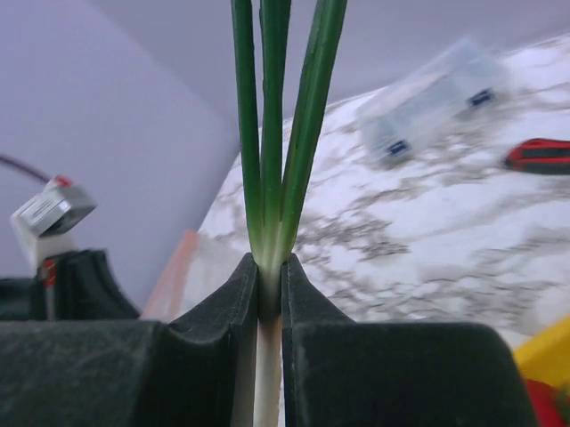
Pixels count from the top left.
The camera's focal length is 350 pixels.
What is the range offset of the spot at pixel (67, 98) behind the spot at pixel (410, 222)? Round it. 26 centimeters
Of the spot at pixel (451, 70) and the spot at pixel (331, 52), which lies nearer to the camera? the spot at pixel (331, 52)
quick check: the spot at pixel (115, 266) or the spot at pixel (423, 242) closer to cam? the spot at pixel (423, 242)
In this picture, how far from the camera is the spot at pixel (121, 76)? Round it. 79 centimeters
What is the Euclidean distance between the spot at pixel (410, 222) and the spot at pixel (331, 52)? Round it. 38 centimeters
